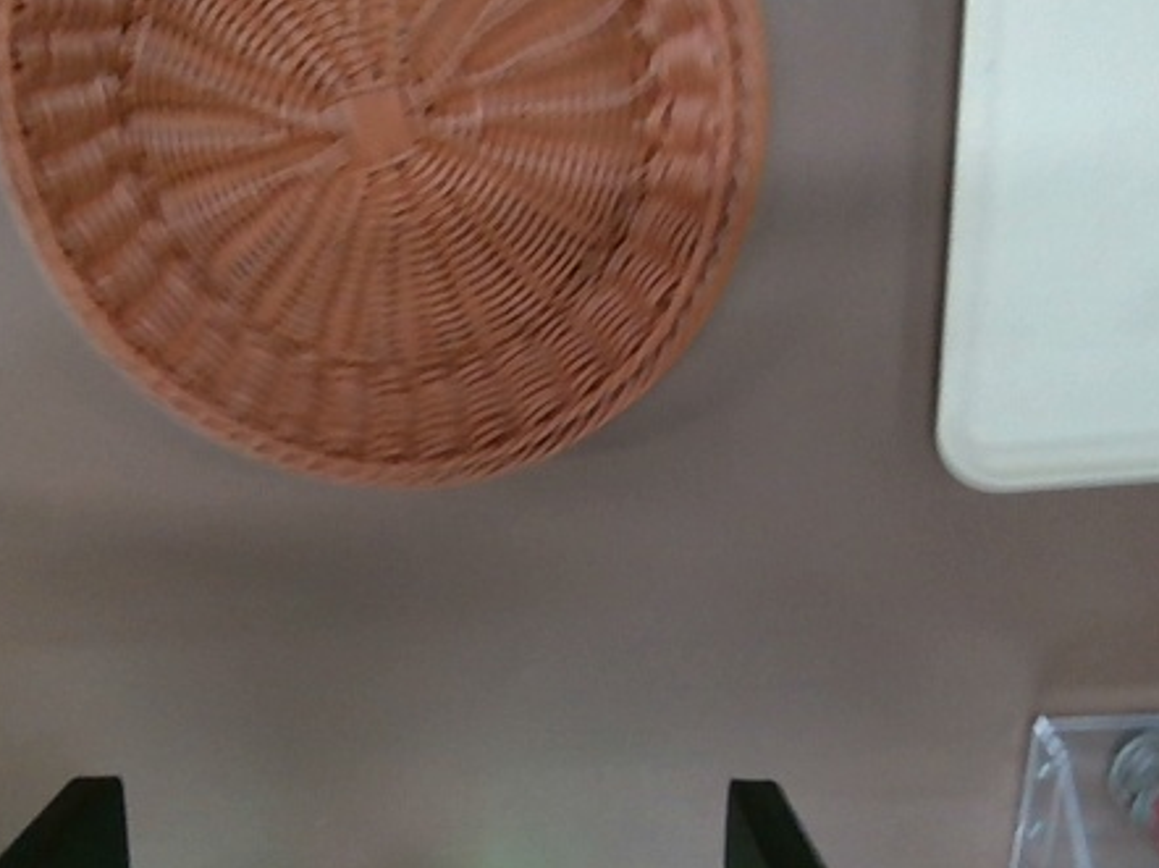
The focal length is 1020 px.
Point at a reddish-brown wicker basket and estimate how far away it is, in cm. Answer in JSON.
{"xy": [378, 114], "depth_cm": 41.5}
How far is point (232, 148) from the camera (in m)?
0.42
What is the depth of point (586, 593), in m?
0.52
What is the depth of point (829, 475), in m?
0.48
